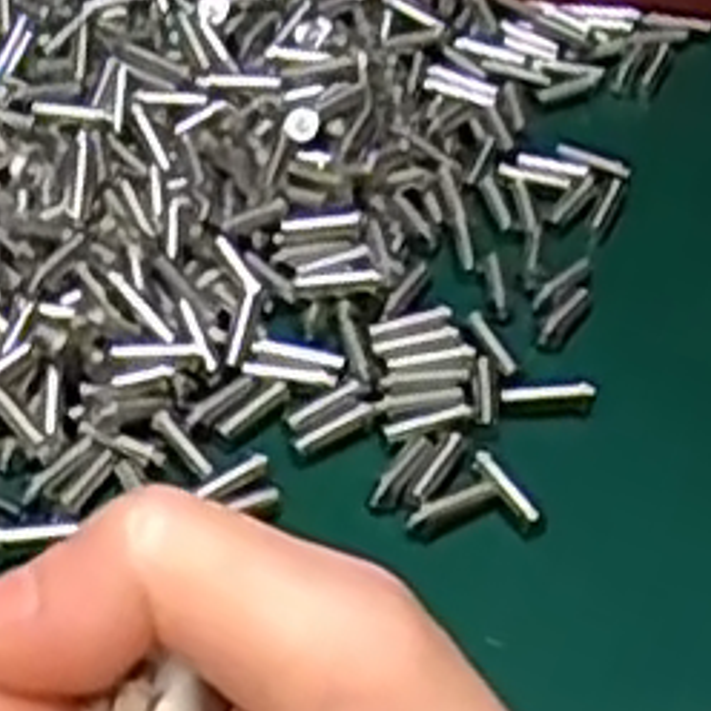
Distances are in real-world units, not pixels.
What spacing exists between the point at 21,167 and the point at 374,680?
0.802 feet

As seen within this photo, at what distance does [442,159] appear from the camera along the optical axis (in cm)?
41.9

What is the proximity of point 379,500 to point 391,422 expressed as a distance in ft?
0.072

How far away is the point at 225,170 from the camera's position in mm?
403

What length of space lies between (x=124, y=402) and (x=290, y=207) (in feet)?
0.262

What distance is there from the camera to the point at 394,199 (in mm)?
400

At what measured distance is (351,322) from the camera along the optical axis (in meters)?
0.369

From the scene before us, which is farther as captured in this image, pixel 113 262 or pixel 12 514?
pixel 113 262

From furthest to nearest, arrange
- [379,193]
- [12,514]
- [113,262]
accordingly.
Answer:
[379,193] > [113,262] > [12,514]

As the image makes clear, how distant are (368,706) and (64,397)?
0.607ft

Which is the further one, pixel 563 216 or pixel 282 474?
pixel 563 216

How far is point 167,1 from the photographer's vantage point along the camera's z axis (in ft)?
1.477

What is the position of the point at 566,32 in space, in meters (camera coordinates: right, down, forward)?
(0.060, -0.093, 0.472)

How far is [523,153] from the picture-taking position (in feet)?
1.405

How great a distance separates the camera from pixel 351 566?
0.178 metres

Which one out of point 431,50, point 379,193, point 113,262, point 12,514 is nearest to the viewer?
point 12,514

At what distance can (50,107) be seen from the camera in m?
0.402

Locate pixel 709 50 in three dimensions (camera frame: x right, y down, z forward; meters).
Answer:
(0.104, -0.090, 0.487)

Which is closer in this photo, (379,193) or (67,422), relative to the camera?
(67,422)

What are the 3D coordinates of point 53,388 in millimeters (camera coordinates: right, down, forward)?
(-64, 7, 337)

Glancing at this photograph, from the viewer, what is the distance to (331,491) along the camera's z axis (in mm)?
331

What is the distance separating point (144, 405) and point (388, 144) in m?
0.118

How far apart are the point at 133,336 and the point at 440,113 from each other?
0.124 m
